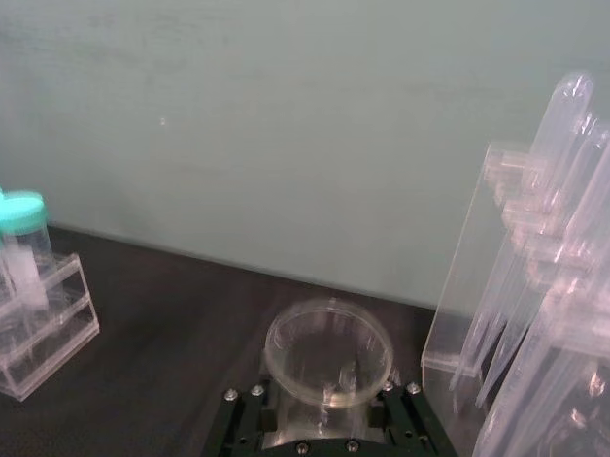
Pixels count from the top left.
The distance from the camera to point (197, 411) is 269 mm.
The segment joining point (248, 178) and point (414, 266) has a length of 324 mm.
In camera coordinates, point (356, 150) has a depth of 581 mm.
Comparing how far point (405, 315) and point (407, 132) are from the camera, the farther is point (407, 132).
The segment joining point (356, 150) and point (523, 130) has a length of 225 mm.
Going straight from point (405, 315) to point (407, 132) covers 291 mm.
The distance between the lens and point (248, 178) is 664 mm.
